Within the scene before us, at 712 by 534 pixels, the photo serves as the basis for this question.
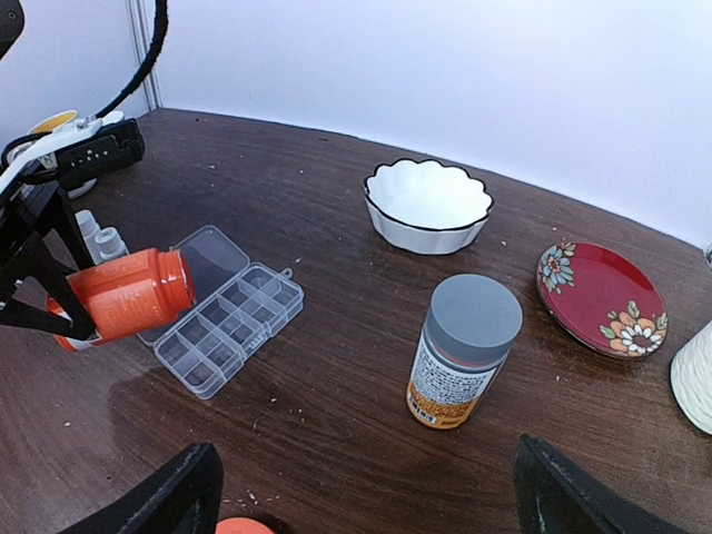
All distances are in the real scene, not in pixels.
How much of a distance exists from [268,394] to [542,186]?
48.8 centimetres

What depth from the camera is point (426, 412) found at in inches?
9.30

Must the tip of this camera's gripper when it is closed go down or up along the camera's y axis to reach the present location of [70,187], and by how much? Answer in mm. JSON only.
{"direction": "up", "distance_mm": 98}

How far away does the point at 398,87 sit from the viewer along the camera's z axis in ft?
1.753

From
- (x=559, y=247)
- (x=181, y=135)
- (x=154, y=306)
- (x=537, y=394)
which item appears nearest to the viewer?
(x=154, y=306)

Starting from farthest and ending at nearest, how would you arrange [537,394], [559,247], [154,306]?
[559,247] > [537,394] > [154,306]

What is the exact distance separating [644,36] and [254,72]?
640 mm

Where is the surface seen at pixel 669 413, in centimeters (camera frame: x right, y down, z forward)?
(27.7, 13.4, 24.3)

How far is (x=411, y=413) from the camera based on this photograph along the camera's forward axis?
259 mm

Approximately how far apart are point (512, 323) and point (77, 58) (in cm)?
89.1

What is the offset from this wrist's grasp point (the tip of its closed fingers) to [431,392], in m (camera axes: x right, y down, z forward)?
(0.041, 0.024, 0.127)

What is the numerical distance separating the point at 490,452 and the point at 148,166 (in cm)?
59.7

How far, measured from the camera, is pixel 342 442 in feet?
0.794

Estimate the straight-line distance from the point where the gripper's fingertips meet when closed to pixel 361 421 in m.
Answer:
0.172

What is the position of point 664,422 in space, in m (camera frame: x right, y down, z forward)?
(0.267, 0.139, 0.237)

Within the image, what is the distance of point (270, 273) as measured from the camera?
340 mm

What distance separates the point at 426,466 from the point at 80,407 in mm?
278

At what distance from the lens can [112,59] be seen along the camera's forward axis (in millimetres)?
630

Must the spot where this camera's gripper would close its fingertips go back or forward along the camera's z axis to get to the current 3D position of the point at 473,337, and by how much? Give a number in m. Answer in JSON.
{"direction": "forward", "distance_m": 0.088}

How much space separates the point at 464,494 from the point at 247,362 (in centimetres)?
19.1

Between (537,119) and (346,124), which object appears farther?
(346,124)

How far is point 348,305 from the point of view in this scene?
0.334 meters

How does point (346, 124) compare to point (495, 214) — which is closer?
point (495, 214)

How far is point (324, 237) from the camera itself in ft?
1.317

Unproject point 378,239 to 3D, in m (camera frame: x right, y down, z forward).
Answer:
(0.019, -0.026, 0.402)

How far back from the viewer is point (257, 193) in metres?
0.466

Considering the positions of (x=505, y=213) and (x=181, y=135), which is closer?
(x=505, y=213)
